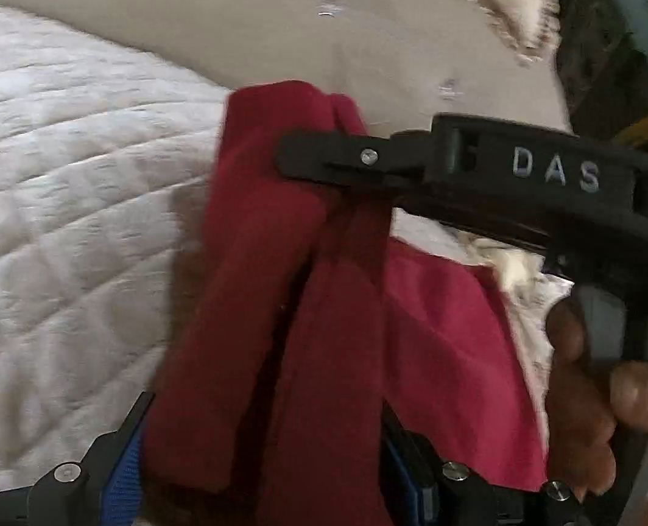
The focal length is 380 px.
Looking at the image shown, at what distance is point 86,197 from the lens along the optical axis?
0.16 metres

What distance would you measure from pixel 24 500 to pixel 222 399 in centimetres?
6.5

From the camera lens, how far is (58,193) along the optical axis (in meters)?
0.15

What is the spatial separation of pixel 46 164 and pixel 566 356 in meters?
0.26

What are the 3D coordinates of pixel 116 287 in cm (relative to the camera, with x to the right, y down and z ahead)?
(-9.2, 0.9, 14.8)

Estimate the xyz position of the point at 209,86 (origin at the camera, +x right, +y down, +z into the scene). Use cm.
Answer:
(-10.8, -18.2, 33.7)

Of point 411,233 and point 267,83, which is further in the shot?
point 411,233

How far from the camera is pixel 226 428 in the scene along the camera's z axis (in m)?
0.10

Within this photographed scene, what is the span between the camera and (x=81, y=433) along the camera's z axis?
4.01 inches

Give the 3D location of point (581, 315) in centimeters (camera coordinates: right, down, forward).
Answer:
(9.5, 1.6, 11.2)

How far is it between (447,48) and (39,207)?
0.44 m

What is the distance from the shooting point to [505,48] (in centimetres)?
38.7

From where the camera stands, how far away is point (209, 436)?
0.320ft

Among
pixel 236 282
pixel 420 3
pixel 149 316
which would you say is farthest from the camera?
pixel 420 3

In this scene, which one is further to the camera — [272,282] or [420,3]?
[420,3]

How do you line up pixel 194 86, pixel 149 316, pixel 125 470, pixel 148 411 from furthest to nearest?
pixel 194 86
pixel 149 316
pixel 148 411
pixel 125 470

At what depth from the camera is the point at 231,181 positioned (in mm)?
153

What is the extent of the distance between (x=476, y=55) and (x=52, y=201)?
18.60 inches

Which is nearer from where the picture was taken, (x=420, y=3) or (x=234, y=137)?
(x=234, y=137)

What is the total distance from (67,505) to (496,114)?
55.9 cm

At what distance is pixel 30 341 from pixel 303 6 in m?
0.38

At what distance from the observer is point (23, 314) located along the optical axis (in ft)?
0.36

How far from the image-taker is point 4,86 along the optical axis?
155 mm
